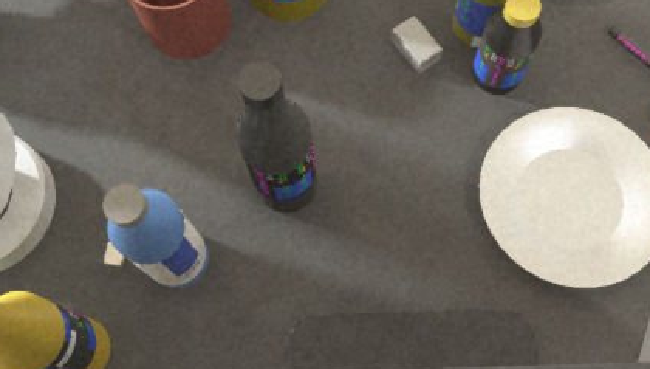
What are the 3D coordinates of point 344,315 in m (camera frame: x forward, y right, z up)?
(0.689, 0.018, -0.117)

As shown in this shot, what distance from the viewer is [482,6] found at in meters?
0.70

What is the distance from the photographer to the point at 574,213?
71.6cm

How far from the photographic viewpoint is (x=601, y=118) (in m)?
0.73

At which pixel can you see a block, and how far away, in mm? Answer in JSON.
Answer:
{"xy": [417, 44], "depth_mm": 753}

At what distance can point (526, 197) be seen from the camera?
72.2cm

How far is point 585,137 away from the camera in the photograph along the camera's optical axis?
2.403ft

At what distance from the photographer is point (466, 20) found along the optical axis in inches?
28.99

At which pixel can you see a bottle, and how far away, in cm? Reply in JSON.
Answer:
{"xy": [276, 140], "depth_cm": 57.6}

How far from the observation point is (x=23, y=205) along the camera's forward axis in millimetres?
705

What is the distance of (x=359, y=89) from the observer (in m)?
0.77
